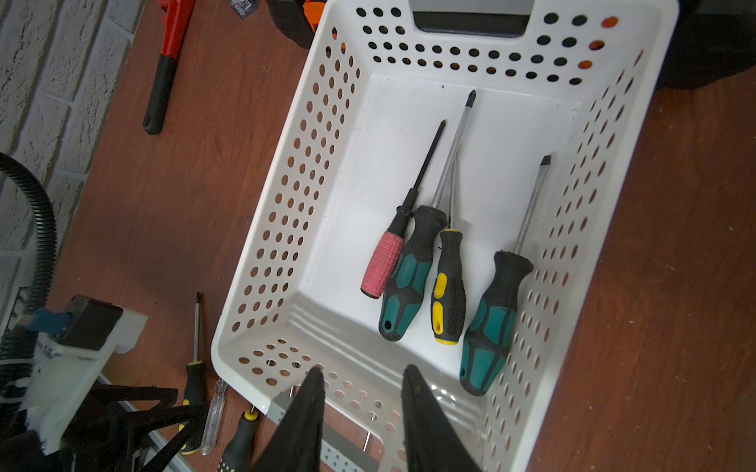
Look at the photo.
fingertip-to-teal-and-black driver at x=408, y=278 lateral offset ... Right: 37 millimeters.
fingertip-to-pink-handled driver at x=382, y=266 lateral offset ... Right: 18 millimeters.
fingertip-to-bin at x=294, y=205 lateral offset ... Left: 59 millimeters.
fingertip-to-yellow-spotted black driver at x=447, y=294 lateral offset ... Right: 66 millimeters.
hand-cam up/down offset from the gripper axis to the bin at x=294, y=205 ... Up: 1 millimeter.
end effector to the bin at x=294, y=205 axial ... 157 millimeters.
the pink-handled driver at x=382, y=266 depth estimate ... 227 millimeters.
